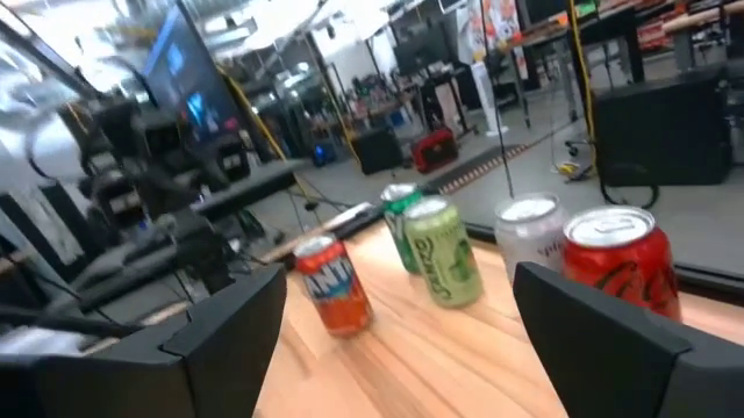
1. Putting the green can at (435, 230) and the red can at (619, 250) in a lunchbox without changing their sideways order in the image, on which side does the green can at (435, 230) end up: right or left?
left
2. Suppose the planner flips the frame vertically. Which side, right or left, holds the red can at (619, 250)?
right
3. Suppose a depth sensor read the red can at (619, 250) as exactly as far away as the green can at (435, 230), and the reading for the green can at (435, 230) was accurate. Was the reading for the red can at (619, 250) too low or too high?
too high
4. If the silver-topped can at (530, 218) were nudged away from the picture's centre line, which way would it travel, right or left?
right
